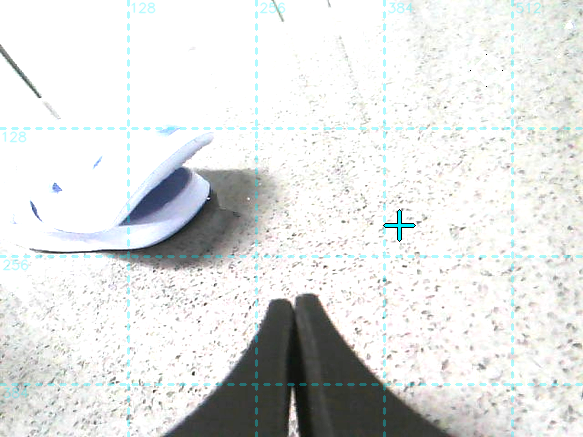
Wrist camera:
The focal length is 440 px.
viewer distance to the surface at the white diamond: 323 millimeters.
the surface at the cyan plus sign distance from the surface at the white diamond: 156 millimeters.
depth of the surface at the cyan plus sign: 244 millimeters.
